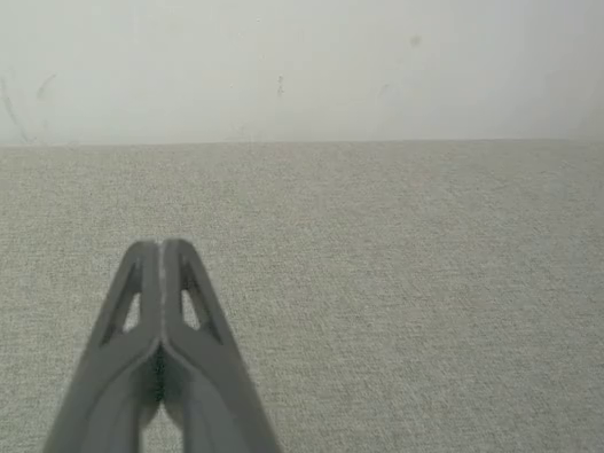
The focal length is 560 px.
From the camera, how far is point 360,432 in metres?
0.23

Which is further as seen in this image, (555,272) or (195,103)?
(195,103)

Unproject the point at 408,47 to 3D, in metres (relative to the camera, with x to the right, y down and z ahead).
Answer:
(0.100, -0.172, 0.567)

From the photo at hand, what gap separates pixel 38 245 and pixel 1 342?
0.07 meters

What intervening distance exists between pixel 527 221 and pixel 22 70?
1.399ft

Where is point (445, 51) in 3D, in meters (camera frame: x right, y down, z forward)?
(0.136, -0.171, 0.579)

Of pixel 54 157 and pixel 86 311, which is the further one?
pixel 54 157

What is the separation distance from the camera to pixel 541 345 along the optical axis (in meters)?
0.28

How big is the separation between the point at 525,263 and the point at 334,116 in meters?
0.30

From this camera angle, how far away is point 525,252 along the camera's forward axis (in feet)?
1.13

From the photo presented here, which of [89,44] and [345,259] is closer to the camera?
[345,259]

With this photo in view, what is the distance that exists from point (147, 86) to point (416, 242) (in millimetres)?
313

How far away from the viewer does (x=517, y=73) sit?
619 millimetres

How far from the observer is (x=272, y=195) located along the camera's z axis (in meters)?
0.36

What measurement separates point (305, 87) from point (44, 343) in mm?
397

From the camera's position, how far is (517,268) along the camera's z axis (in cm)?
32.9

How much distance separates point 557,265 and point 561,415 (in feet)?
0.34

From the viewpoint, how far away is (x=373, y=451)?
225mm

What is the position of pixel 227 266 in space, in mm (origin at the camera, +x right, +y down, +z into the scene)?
(-39, 21, 295)

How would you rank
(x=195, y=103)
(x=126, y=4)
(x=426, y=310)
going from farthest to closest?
(x=195, y=103), (x=126, y=4), (x=426, y=310)

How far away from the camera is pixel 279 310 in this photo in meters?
0.28

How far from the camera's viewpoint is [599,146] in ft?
1.65

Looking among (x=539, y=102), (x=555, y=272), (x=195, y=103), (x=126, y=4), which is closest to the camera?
(x=555, y=272)
